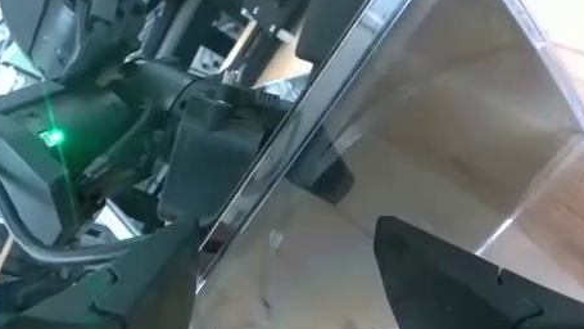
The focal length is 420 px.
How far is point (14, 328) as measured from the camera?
33mm

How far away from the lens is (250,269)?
0.14m

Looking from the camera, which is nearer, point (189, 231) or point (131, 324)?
point (131, 324)

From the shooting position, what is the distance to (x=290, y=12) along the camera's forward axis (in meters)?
0.48

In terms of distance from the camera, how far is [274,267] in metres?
0.14

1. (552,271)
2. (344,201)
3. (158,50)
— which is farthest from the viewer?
(158,50)

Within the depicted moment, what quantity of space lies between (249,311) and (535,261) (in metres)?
0.12

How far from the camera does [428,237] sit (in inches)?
3.68

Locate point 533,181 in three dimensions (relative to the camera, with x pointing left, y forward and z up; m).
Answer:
(-0.100, 0.184, -0.007)

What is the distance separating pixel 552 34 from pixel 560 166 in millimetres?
76

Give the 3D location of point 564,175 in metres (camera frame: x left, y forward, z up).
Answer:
(-0.113, 0.184, -0.005)

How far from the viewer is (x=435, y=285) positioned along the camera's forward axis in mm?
81

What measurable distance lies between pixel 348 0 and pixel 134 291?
158mm

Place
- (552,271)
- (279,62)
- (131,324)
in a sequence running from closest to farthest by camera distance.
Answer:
(131,324), (552,271), (279,62)

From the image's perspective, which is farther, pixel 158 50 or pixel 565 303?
pixel 158 50

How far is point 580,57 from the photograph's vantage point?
0.661 feet

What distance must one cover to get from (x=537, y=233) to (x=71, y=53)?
0.23 m

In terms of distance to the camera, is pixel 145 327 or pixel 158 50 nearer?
pixel 145 327

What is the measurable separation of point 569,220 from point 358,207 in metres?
0.09

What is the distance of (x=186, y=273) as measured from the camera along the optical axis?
0.09 m

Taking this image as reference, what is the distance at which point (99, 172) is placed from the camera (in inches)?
6.75

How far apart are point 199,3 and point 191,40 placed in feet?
0.26

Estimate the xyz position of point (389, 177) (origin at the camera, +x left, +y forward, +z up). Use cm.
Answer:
(-3.3, 14.5, -0.5)
